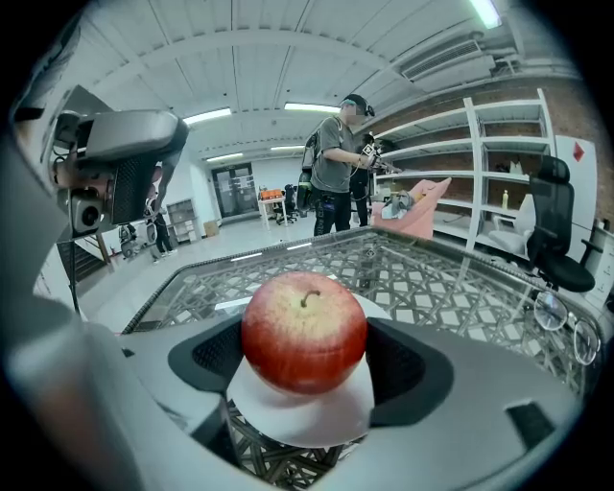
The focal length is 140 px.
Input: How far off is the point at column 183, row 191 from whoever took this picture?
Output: About 2910 millimeters.
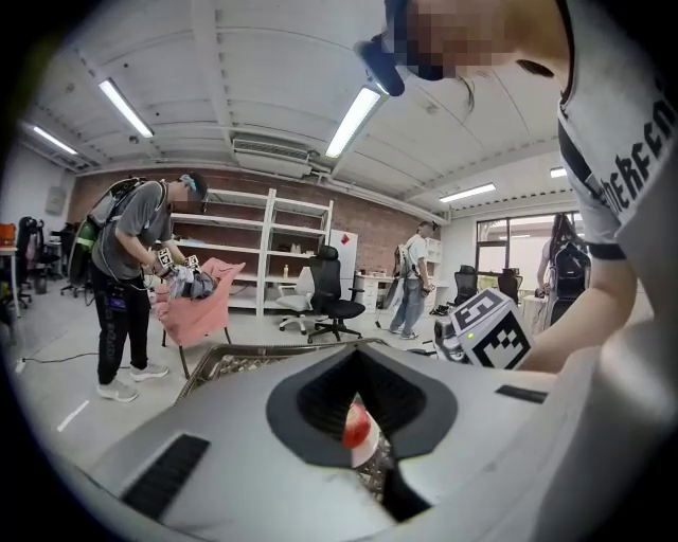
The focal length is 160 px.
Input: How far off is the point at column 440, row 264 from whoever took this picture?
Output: About 4132 millimeters.
